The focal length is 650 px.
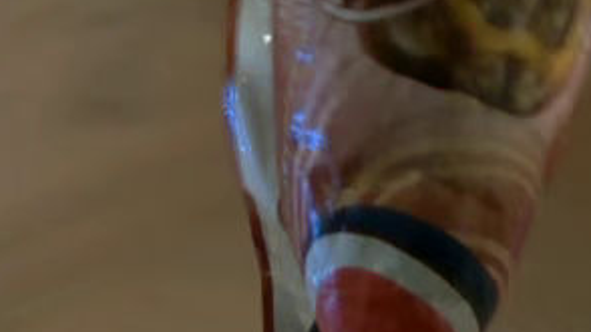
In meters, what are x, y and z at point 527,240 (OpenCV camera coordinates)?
(0.085, 0.027, 0.234)

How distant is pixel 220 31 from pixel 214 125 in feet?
0.12

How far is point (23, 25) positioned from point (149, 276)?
116 millimetres

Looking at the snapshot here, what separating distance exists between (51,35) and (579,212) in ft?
0.72

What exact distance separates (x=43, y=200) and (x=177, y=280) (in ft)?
0.21

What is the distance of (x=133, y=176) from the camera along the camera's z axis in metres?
0.26

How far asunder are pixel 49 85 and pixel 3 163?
3.5 centimetres

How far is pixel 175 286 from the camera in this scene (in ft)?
0.84

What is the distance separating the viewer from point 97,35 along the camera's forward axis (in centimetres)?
27.1

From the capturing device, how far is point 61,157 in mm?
269

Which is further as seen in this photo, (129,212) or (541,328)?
(129,212)

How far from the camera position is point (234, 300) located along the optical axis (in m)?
0.25

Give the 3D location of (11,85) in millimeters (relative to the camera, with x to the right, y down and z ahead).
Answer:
(-114, -33, 276)

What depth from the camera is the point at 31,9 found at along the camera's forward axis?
0.912ft

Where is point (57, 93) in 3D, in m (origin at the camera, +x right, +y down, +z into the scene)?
(-0.094, -0.030, 0.272)

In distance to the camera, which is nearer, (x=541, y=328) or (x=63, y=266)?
(x=541, y=328)

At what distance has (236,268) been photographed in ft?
0.83

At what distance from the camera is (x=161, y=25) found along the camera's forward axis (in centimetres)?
26.7

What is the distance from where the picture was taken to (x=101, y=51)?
0.887ft
